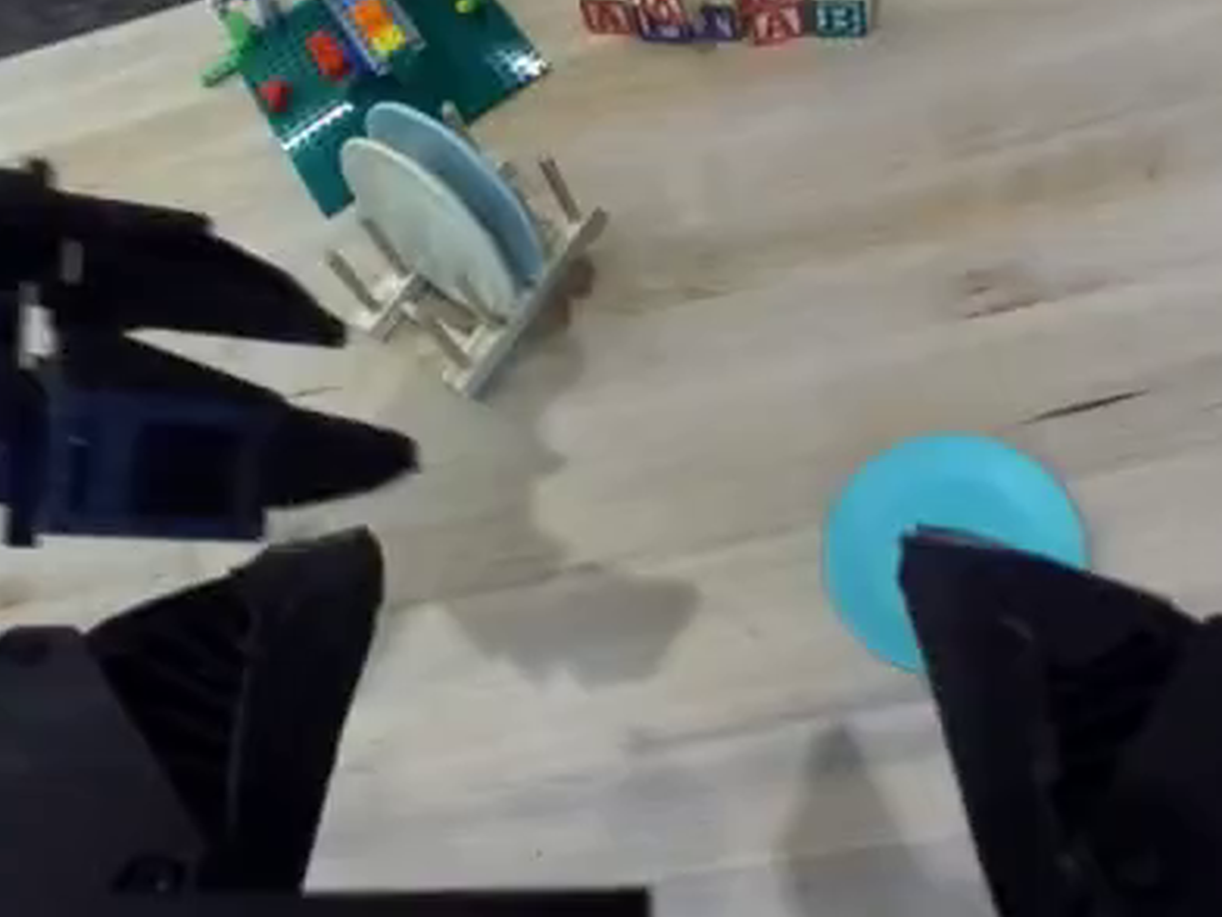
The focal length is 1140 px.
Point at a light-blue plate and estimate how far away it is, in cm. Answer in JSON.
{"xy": [406, 129], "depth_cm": 54.8}
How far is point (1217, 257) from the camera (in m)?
0.55
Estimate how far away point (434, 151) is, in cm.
54.6
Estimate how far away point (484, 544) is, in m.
0.58
